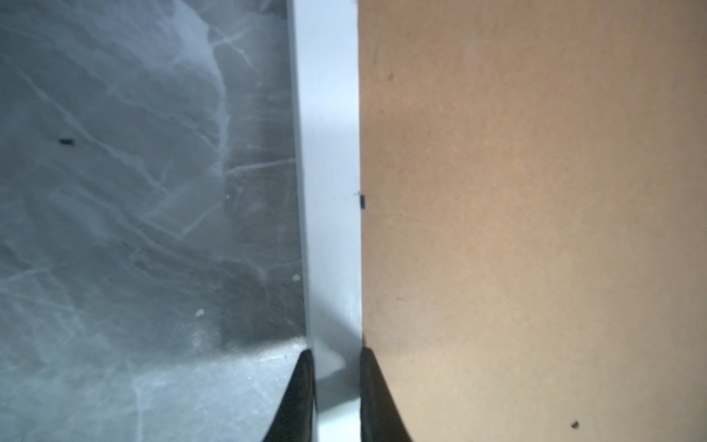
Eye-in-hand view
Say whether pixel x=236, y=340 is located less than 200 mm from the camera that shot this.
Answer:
Yes
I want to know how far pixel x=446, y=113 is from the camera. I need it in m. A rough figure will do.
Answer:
0.08
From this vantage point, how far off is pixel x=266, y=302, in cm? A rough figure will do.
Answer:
10
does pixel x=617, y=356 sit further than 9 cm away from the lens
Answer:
Yes
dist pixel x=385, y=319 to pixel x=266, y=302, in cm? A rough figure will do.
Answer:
5
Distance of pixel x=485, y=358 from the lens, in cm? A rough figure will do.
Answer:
11
